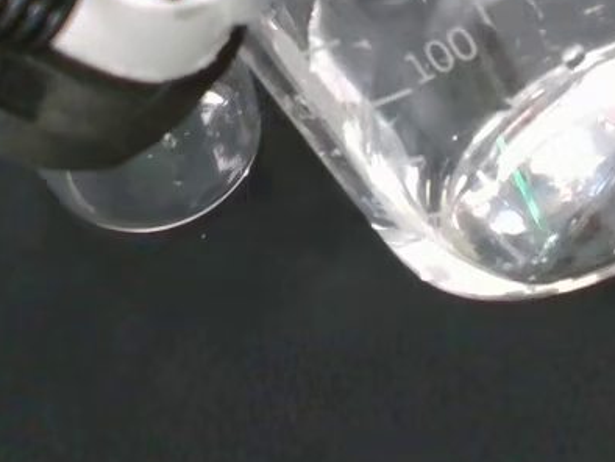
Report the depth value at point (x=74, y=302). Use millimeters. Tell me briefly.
Seen from the camera, point (x=74, y=302) lies at a depth of 264 mm.
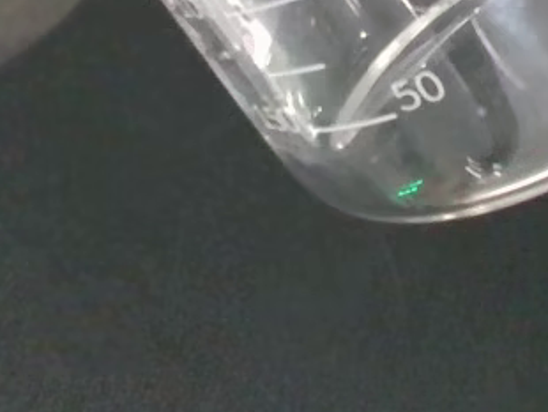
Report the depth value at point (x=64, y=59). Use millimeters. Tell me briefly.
Seen from the camera, point (x=64, y=59) lies at a depth of 259 mm.
